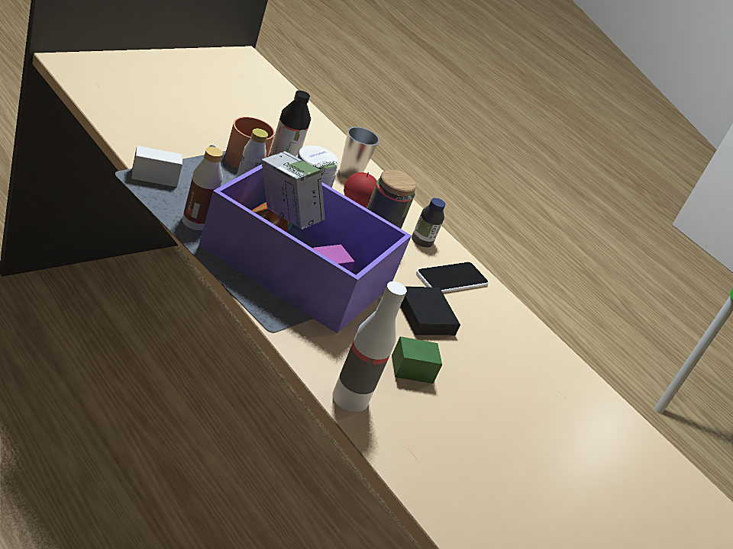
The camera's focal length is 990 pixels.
the bottle at (369,352) depth (metres):
1.48
depth at the block at (156,166) (metres):
1.85
the box at (416,360) ↔ the bottle at (369,352) distance (metres):
0.17
the box at (416,360) observed depth (metres):
1.62
